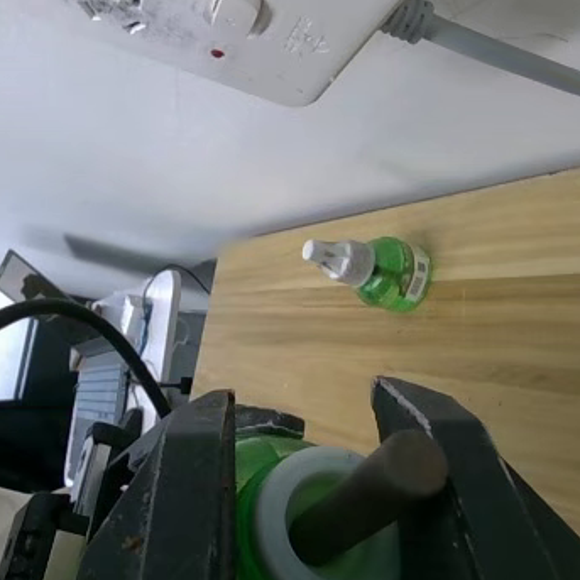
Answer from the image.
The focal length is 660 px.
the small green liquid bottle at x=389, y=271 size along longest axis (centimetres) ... 8.0
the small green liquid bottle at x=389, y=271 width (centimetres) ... 3.6
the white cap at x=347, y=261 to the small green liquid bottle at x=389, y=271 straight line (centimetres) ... 2.9
